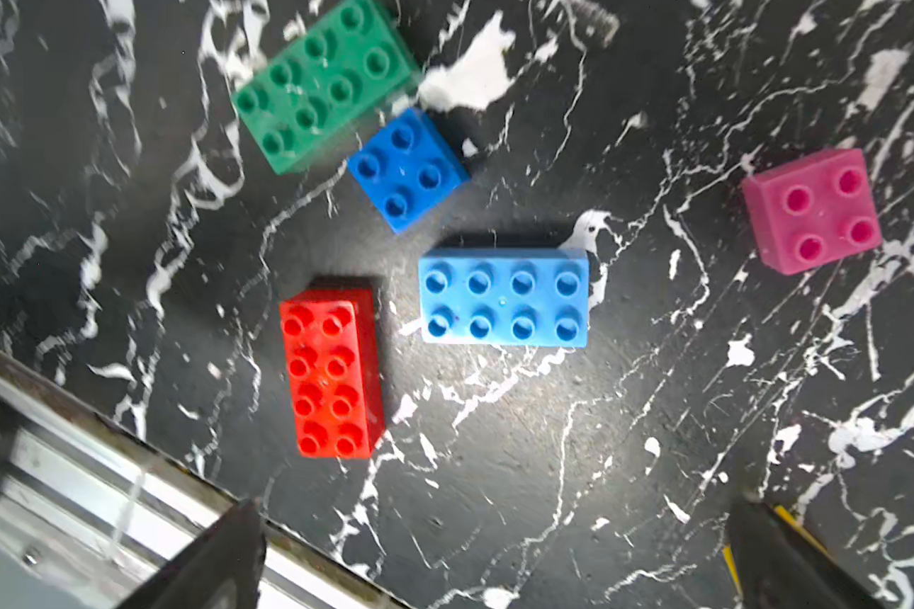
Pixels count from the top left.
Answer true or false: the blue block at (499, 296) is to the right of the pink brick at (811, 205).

False.

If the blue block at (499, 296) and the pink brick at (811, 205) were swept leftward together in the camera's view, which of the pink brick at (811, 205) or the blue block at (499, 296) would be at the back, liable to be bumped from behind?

The pink brick.

